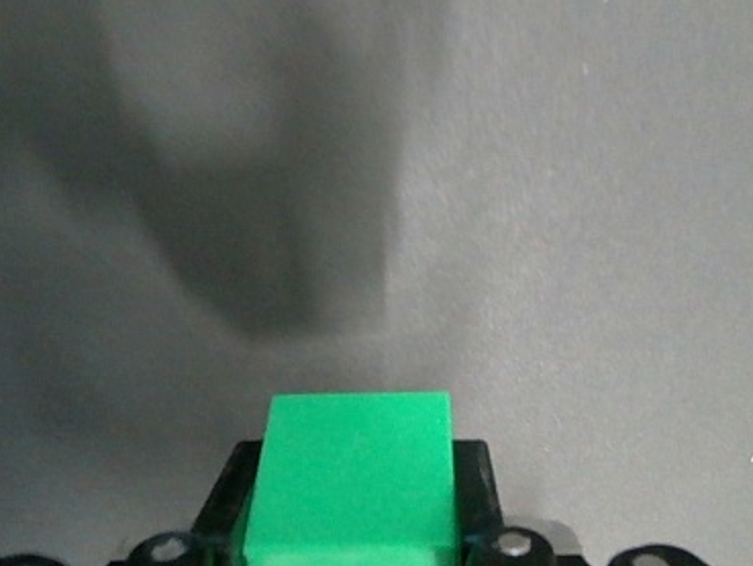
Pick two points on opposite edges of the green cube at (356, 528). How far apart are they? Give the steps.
True size ≈ 3.3 cm
Edge pixels: (247, 531), (455, 527)
Size in pixels = √((455 − 247)² + (531 − 527)²) = 208 px
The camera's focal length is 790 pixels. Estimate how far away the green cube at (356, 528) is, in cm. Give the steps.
Depth = focal length × true size / size in pixels = 790 × 3.3 / 208 = 12.5 cm
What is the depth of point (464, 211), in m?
0.187
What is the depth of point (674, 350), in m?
0.218
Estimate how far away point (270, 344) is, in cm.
20.0
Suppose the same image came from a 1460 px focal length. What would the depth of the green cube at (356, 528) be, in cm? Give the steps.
Depth = focal length × true size / size in pixels = 1460 × 3.3 / 208 = 23.2 cm
